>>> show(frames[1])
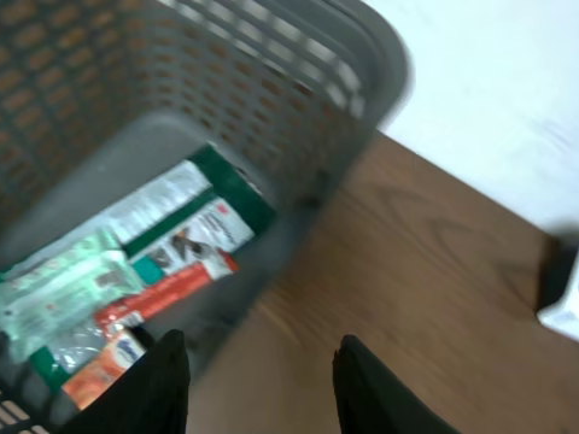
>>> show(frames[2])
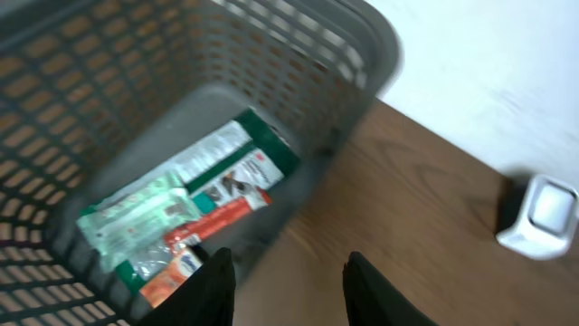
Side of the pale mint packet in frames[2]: left.
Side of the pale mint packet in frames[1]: left.
